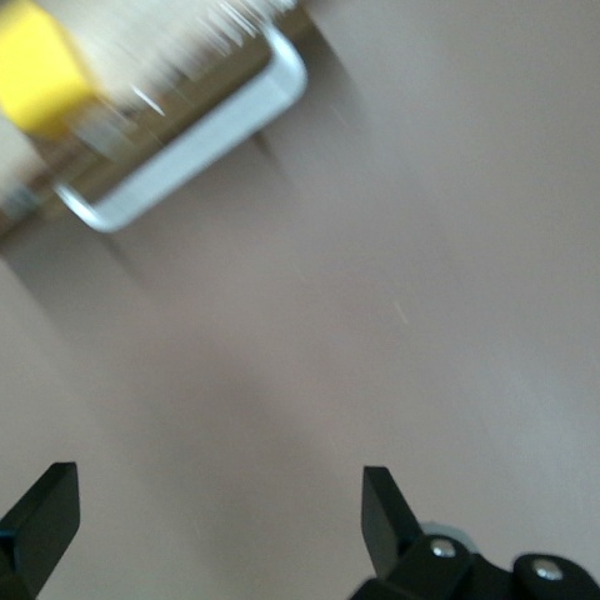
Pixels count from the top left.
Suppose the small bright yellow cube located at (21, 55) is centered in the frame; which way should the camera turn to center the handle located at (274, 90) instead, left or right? right
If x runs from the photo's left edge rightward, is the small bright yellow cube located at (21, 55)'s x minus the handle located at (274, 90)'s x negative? yes
